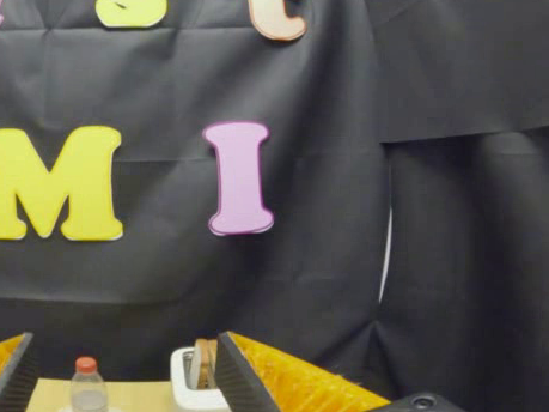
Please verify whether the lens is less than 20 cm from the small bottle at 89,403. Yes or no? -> no
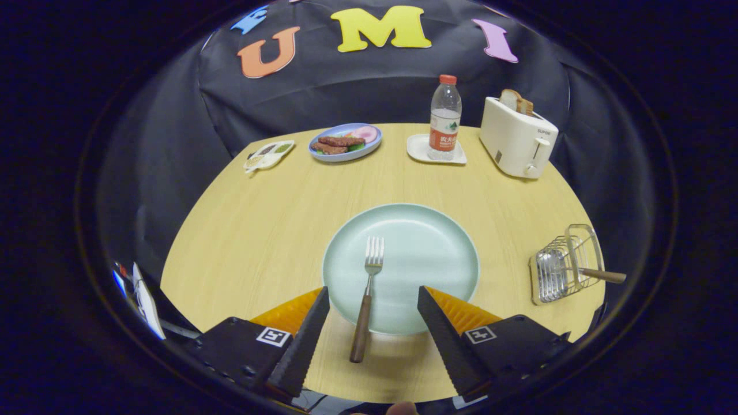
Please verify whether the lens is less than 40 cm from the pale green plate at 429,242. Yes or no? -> yes
